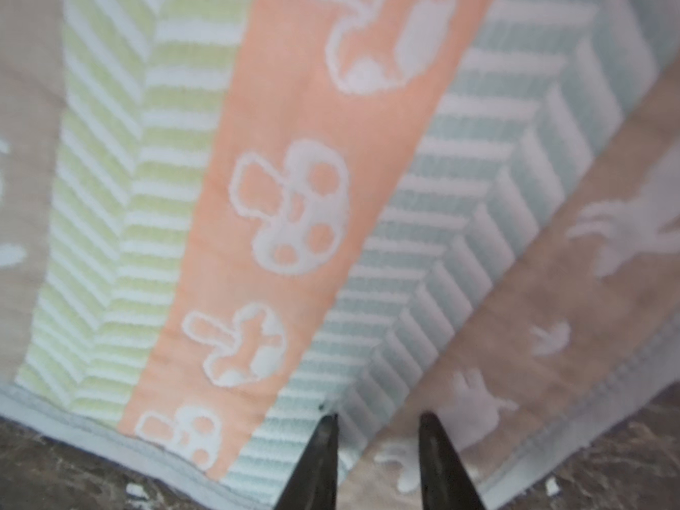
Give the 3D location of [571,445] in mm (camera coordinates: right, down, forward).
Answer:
(67, 51, 94)

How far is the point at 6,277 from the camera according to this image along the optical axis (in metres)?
0.093

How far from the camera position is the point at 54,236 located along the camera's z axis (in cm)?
8.7

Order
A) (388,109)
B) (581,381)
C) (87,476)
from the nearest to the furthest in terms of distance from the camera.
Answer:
(388,109) → (581,381) → (87,476)

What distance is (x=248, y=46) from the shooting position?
0.205 feet

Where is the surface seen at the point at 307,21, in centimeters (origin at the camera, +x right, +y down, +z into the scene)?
(-0.5, -3.8, 5.9)

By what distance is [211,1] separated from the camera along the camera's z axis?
60mm

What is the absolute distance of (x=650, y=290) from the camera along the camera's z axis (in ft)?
0.236

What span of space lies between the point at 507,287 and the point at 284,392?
2.58 inches

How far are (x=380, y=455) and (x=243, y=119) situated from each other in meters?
0.093

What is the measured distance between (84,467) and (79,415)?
1.15 inches

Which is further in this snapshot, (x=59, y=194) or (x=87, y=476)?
(x=87, y=476)

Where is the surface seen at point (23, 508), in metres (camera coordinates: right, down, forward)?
(-0.122, 0.092, 0.154)

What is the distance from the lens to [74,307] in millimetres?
95

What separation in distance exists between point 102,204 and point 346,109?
57mm

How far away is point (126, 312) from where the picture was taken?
0.094 meters

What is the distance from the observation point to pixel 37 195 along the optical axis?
0.083 m

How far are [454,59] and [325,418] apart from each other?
85 millimetres

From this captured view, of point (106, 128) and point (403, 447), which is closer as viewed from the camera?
point (106, 128)

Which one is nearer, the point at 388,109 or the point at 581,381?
the point at 388,109

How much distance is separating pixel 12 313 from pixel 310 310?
0.077 meters

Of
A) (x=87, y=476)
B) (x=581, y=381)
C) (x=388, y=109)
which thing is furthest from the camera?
(x=87, y=476)

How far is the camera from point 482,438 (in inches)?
3.78
